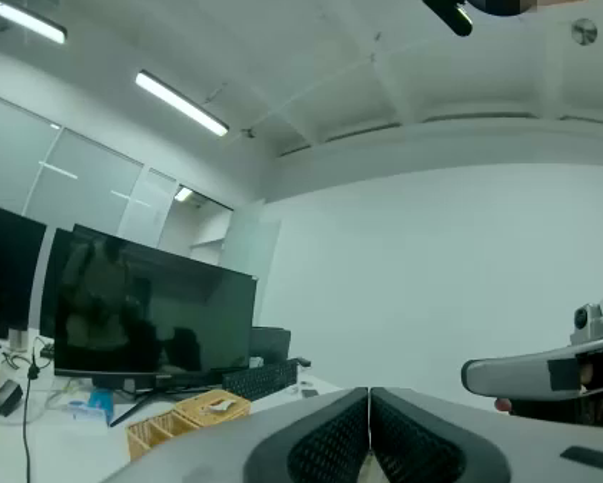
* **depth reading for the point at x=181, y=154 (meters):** 2.89
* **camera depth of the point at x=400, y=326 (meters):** 1.39
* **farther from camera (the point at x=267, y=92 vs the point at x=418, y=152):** point at x=267, y=92
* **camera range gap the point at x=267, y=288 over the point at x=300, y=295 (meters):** 0.42
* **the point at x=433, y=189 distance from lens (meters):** 1.67
